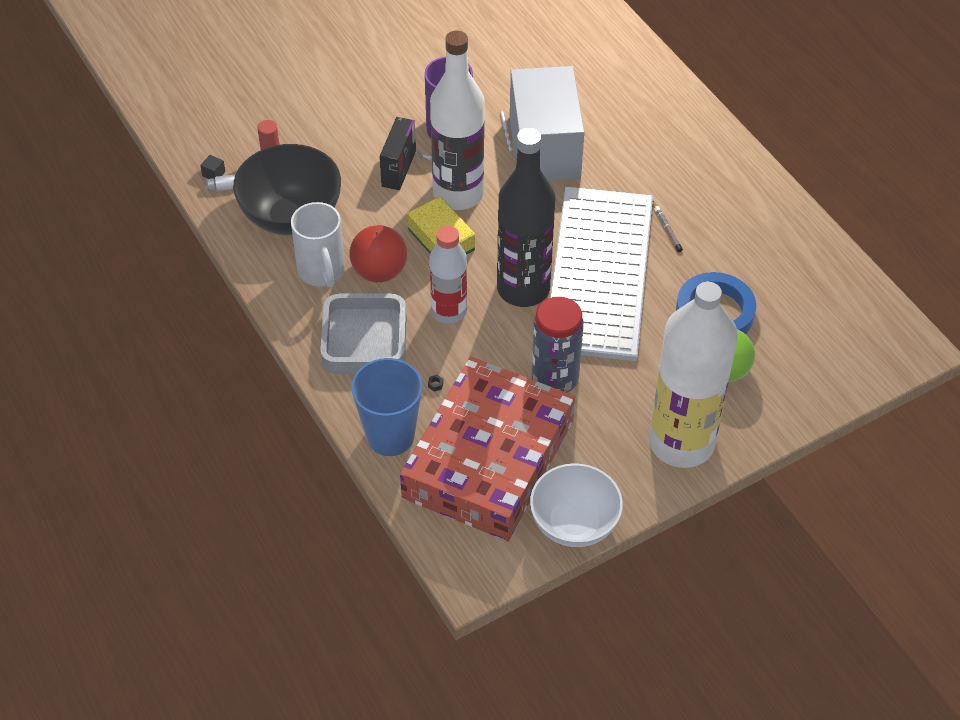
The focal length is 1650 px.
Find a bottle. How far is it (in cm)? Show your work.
Location: (525, 227)
Endpoints: (498, 216), (553, 218)
Span in the image = √((553 - 498)² + (218 - 216)²) = 55 px
Physical span ≈ 7.3 cm
Distance from the camera = focal length × physical span / span in the image = 1650 × 7.3 / 55 = 219.0 cm
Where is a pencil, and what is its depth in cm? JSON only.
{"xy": [667, 227], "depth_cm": 240.8}
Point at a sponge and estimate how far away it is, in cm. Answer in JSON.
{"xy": [435, 218], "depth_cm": 237.9}
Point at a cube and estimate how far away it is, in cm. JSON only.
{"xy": [212, 167], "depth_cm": 245.5}
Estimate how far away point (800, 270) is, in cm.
237.1
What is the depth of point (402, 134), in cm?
243.8
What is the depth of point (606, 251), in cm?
237.1
